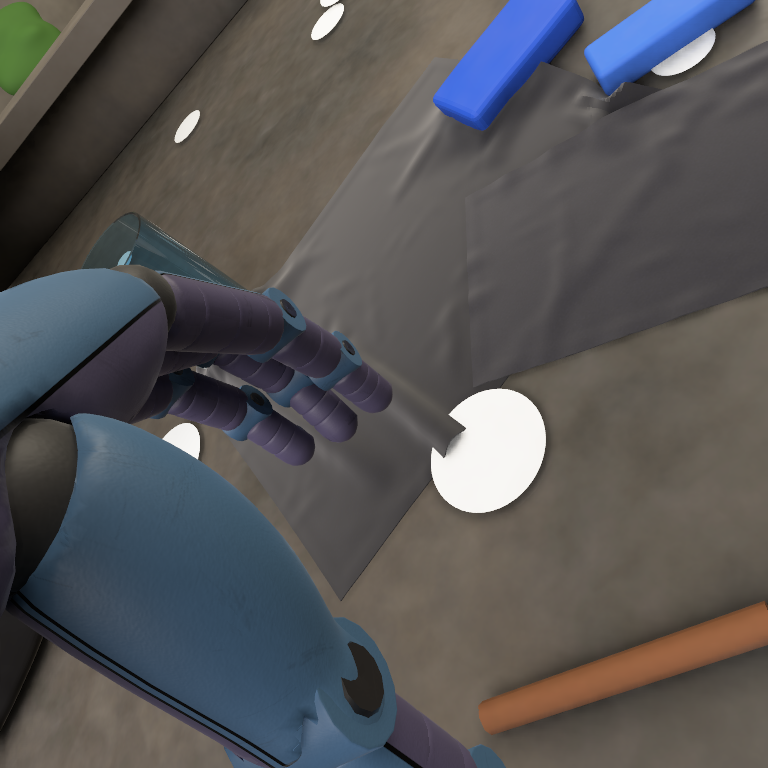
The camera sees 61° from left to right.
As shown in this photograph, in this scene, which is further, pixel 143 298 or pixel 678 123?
pixel 678 123

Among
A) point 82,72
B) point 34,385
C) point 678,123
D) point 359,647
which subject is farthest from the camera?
point 82,72

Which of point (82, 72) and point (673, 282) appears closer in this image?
point (673, 282)

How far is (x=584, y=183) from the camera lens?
21.98 inches

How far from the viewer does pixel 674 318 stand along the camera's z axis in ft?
1.489

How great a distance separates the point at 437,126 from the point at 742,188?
353 millimetres

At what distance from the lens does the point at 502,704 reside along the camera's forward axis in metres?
0.400

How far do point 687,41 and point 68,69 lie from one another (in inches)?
47.12

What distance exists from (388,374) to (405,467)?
0.314 feet

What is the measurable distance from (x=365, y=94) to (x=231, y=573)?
2.909 feet

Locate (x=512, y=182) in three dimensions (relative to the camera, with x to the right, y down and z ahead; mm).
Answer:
(121, -190, 614)

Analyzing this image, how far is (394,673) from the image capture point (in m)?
0.478

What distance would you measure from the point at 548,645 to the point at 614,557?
7.1 cm

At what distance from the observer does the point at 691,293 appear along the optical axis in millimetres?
454

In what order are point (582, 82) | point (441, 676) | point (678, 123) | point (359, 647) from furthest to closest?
point (582, 82)
point (678, 123)
point (441, 676)
point (359, 647)

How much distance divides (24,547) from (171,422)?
79.0 centimetres

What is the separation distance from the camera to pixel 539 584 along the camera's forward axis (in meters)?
0.437

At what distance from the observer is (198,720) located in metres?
0.090

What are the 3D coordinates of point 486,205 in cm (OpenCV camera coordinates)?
(9.9, -17.2, 62.5)

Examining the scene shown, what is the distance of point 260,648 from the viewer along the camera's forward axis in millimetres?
89

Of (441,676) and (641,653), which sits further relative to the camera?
(441,676)

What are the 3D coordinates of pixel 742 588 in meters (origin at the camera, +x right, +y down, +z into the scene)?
(0.200, 0.114, 0.363)

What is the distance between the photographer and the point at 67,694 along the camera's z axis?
727mm
